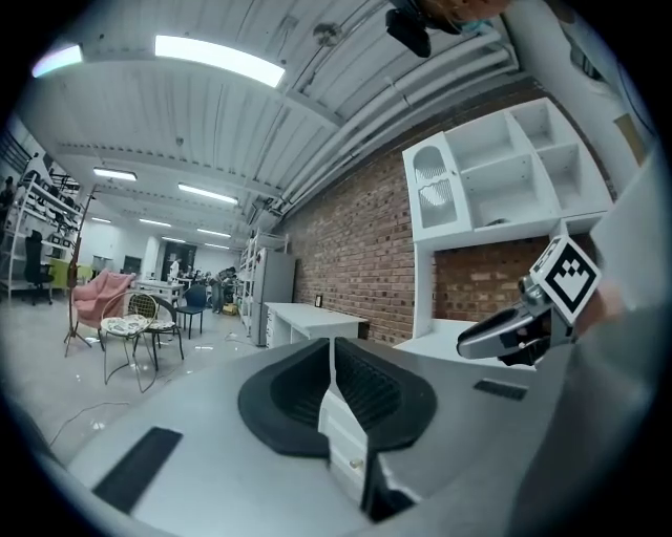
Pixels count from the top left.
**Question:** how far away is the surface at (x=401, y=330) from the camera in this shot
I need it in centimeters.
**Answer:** 109.4cm

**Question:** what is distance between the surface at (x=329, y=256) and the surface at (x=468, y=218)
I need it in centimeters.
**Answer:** 159.4cm

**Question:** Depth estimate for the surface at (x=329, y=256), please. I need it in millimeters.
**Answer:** 2012mm

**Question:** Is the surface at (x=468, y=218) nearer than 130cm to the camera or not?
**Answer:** yes

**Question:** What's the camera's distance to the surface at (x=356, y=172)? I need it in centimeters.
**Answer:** 183.2cm

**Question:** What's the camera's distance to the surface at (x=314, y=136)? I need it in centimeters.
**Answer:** 180.7cm

